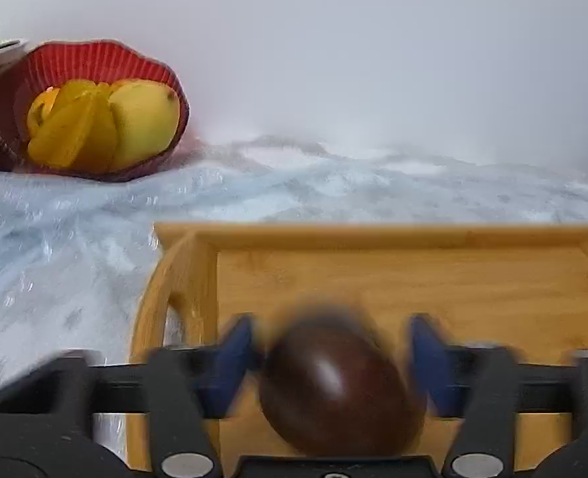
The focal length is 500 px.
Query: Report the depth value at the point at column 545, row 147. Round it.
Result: roughly 71 cm
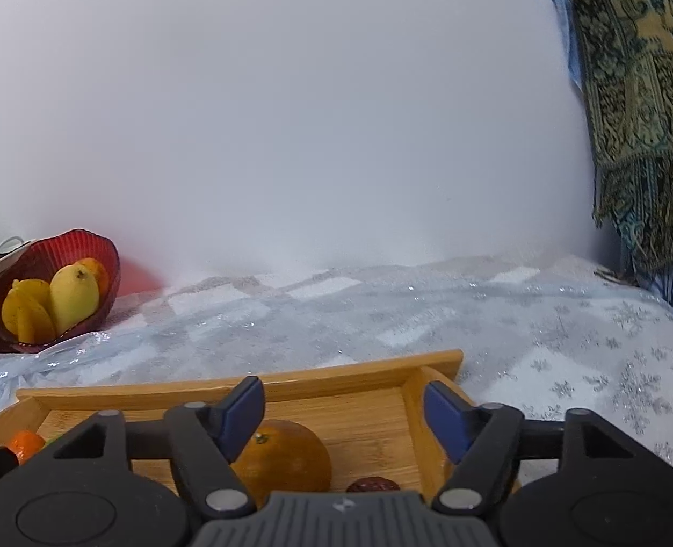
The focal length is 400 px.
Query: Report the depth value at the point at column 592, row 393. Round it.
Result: roughly 22 cm
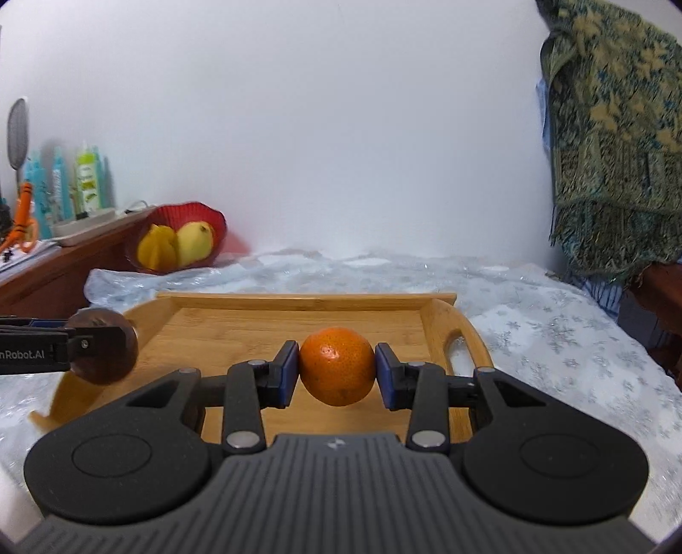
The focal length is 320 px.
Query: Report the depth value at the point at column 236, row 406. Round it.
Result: roughly 7 cm
